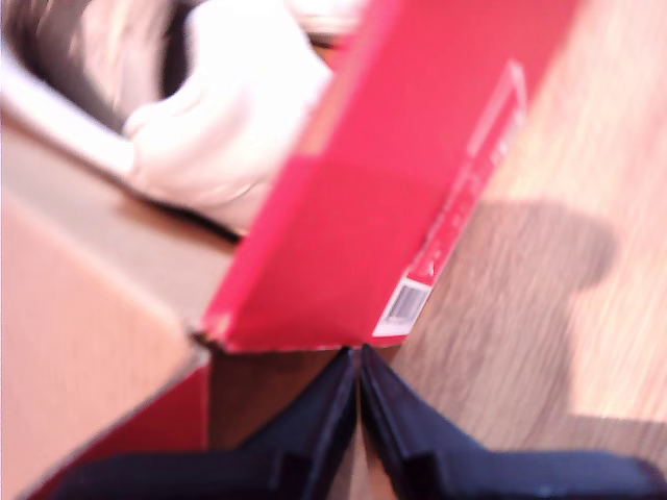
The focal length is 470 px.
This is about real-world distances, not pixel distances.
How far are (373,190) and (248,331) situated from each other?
39 millimetres

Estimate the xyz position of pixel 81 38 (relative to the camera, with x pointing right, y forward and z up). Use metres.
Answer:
(-0.111, 0.199, 0.093)

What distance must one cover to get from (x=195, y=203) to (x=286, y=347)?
5.9 cm

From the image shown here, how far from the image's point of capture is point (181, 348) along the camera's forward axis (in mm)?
82

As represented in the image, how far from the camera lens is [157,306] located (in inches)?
3.37

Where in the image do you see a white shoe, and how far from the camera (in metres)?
[230, 125], 0.119 metres

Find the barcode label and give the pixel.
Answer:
[406, 302]

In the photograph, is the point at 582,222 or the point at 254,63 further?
the point at 582,222

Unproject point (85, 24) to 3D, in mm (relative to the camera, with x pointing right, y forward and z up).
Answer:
(-109, 199, 99)

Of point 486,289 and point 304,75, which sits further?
point 486,289

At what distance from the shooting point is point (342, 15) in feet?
0.575

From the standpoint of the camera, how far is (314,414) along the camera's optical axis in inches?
3.61

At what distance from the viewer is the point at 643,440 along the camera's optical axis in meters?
0.144

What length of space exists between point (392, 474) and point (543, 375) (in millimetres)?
94

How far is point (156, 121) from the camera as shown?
11.7cm

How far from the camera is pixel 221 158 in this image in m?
0.123

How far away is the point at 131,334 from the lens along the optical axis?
88 millimetres

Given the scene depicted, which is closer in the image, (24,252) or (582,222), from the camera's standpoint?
(24,252)

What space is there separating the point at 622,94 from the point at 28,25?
22.9 cm
